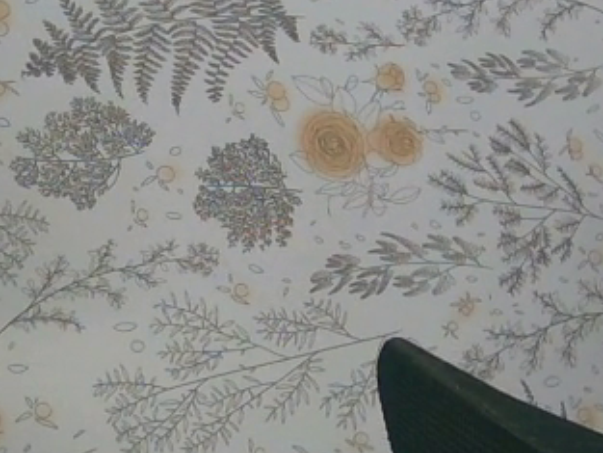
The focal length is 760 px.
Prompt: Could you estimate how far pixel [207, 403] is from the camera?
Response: 37.3cm.

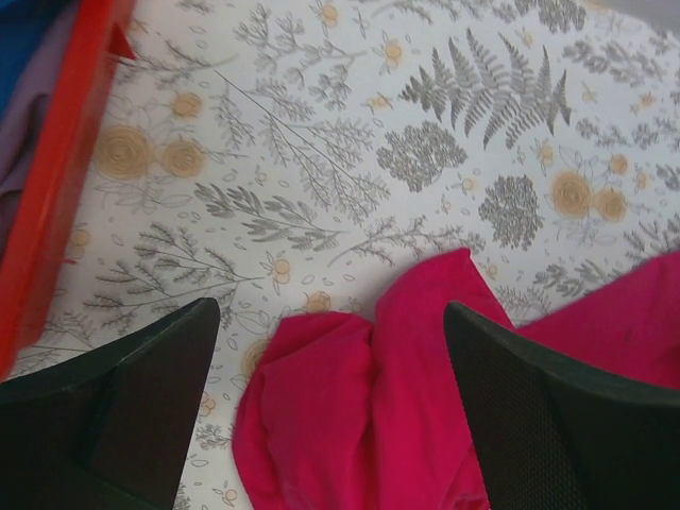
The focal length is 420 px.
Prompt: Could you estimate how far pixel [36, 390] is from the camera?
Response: 6.9cm.

